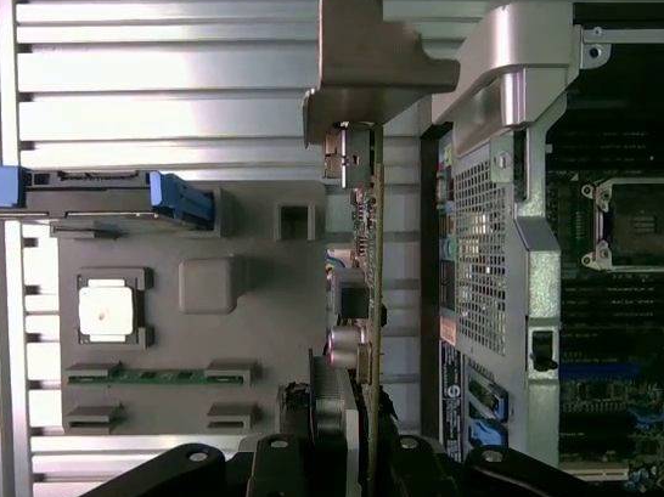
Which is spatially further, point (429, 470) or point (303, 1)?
point (303, 1)

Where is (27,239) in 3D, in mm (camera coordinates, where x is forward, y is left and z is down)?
(389, 255, -7)

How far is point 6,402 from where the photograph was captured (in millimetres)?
388

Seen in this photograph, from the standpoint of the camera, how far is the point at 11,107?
38.5 cm

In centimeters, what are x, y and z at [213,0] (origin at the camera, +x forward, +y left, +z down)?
(39.4, 9.8, -20.4)

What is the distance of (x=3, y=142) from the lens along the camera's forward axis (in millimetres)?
387

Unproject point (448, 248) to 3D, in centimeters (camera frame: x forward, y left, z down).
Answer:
(36.1, -8.6, 0.0)

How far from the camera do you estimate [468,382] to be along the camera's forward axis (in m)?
0.375

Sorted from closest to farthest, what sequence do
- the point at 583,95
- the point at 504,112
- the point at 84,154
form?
the point at 504,112, the point at 583,95, the point at 84,154

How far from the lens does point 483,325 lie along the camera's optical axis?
0.292 metres

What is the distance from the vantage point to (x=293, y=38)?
39.6 cm

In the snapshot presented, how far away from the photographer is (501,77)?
245 mm

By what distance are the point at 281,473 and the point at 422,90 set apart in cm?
8.2

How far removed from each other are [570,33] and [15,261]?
0.422m

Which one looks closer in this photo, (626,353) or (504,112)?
(504,112)

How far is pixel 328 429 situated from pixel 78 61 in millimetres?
396

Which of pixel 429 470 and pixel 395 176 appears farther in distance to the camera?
pixel 395 176

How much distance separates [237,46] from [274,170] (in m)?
0.106

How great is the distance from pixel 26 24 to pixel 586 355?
535mm

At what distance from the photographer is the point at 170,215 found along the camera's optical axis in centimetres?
25.8

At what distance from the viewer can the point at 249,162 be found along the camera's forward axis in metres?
0.395

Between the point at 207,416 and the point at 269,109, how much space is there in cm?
25.1

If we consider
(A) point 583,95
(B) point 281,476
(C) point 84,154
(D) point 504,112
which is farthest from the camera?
(C) point 84,154
